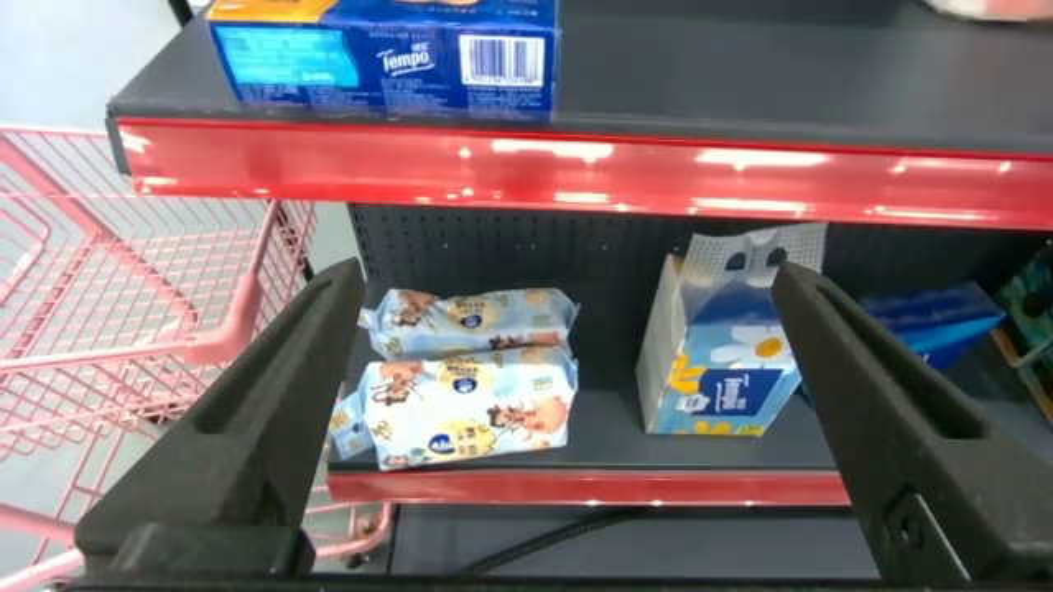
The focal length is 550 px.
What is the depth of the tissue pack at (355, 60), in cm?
26.5
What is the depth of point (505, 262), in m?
0.784
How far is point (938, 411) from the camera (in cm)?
8.6
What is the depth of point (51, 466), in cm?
111.6
